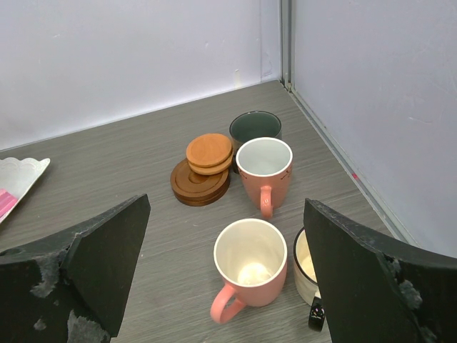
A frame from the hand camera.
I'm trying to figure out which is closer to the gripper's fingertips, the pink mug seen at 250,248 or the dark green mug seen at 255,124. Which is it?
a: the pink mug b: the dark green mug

a

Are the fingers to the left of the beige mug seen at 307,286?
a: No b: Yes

b

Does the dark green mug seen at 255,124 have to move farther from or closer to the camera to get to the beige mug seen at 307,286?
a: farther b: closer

b

